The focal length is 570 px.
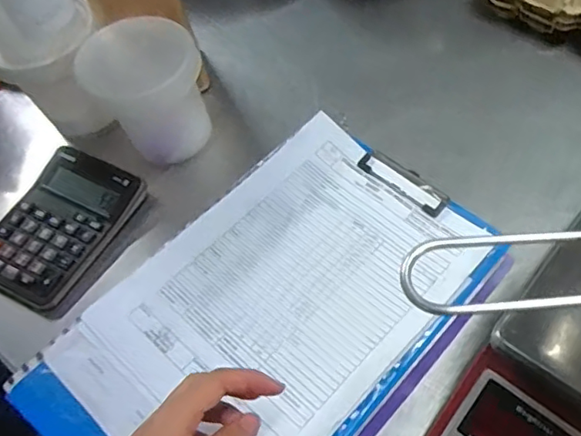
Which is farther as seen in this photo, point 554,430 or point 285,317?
point 285,317

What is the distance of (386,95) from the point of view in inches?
24.79

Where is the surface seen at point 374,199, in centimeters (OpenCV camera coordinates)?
(7.9, -1.6, 52.4)

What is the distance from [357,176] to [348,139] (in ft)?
0.130

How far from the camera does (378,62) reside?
65.9cm

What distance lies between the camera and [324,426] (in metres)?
0.417

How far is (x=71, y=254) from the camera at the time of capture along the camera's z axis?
0.544m

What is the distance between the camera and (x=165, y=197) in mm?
586

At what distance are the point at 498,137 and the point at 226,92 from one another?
11.70 inches

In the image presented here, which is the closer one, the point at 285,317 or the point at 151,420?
the point at 151,420

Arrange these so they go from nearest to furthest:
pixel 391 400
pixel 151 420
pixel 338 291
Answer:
1. pixel 151 420
2. pixel 391 400
3. pixel 338 291

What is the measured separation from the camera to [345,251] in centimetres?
50.1

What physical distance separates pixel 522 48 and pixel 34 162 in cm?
55.4

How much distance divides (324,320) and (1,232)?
0.302 meters

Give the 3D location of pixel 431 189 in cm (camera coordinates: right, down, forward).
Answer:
(13.3, -2.6, 52.4)

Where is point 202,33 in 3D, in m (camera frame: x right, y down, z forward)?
(-0.097, -0.214, 0.703)

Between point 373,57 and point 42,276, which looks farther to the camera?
point 373,57

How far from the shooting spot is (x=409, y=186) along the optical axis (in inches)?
20.82

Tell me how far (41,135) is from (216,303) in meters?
0.312

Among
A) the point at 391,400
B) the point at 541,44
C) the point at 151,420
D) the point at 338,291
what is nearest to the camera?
the point at 151,420

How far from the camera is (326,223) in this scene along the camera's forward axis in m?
0.522

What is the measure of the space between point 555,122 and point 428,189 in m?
0.166

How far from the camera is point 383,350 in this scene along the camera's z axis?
439mm
